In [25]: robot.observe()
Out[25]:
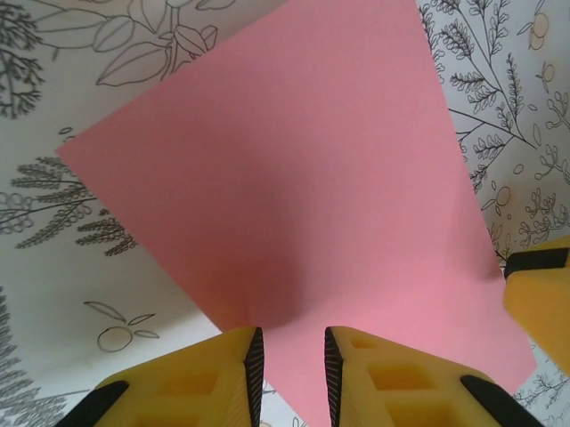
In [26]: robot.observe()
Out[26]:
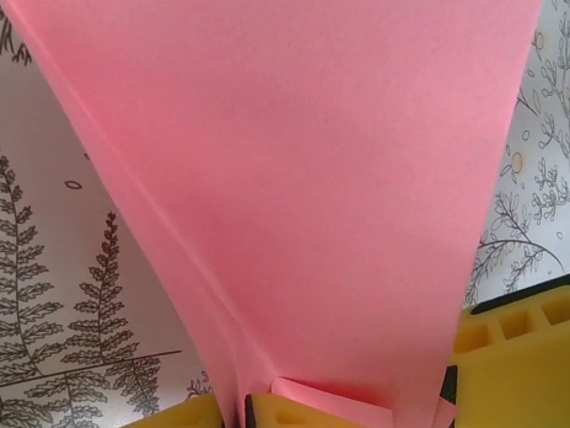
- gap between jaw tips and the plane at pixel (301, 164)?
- 2.1 inches
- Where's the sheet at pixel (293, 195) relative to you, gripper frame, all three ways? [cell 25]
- Left 0.0 inches, up 1.3 inches, forward 0.8 inches
